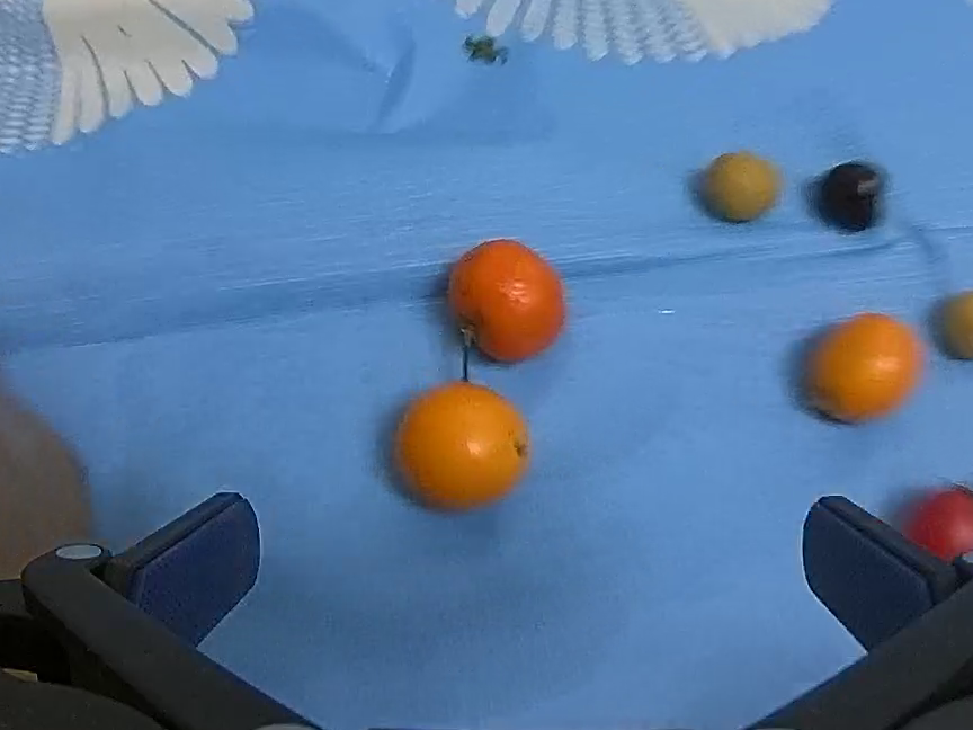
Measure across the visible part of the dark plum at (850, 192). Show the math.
Physical size: about 2.7 cm
Edge pixels: (850, 162), (850, 231)
Size in pixels = 231 - 162 = 69 px
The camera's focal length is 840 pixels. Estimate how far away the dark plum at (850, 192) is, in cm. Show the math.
Distance from the camera = focal length * physical size / size in pixels = 840 * 2.7 / 69 = 32.9 cm
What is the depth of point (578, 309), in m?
0.289
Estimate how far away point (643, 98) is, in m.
0.345
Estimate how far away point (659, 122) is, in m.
0.339
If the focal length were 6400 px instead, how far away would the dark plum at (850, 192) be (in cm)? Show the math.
Distance from the camera = focal length * physical size / size in pixels = 6400 * 2.7 / 69 = 250.4 cm
